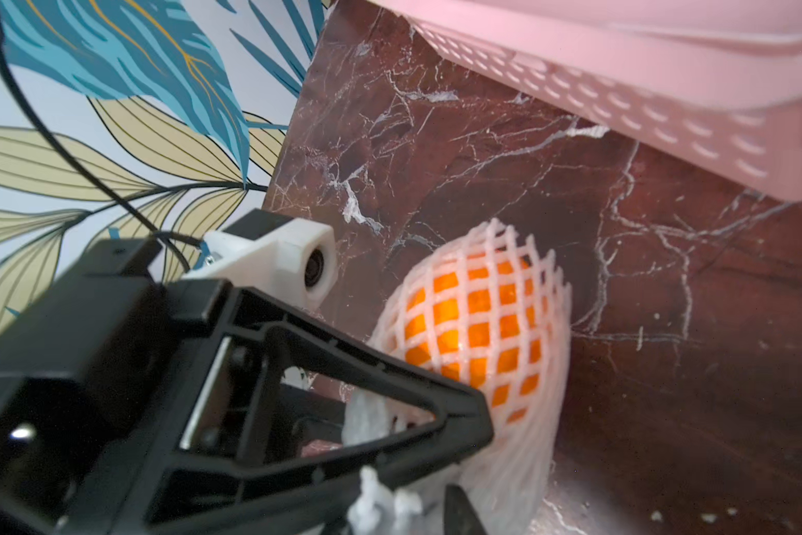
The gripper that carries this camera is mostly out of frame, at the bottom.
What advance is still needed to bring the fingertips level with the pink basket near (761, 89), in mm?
15
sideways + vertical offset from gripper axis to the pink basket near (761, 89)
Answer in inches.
right 2.7, up 3.6
